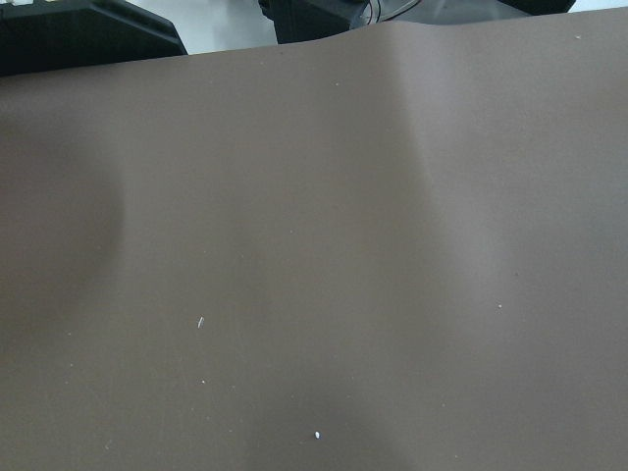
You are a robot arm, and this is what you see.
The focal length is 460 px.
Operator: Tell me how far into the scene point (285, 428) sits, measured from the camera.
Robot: 27.7 cm
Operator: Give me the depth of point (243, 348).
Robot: 29.0 cm
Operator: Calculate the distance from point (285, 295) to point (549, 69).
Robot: 25.2 cm
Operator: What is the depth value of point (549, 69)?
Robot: 33.2 cm
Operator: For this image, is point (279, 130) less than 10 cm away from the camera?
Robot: Nope
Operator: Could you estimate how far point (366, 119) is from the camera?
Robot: 32.8 cm
